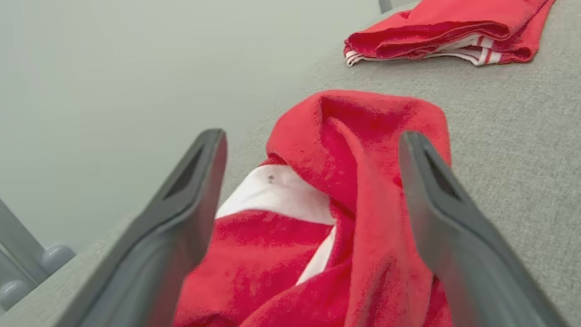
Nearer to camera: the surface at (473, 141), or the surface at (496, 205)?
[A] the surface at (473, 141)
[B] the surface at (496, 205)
[B] the surface at (496, 205)
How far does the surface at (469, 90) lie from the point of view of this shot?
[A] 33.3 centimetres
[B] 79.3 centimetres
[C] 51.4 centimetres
[A] 33.3 centimetres
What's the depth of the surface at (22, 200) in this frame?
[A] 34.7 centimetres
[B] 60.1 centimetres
[B] 60.1 centimetres
